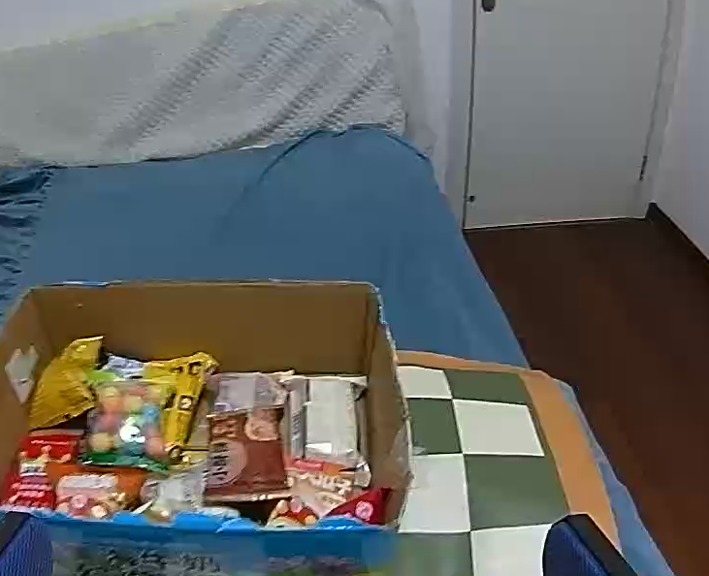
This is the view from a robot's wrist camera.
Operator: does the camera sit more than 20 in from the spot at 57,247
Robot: yes
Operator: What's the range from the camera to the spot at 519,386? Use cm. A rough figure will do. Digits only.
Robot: 62
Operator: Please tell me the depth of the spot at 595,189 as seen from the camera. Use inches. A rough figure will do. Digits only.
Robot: 81
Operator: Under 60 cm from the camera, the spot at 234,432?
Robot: yes
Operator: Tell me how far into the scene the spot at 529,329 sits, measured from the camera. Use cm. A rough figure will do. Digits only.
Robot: 171
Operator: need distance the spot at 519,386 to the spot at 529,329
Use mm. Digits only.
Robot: 1146
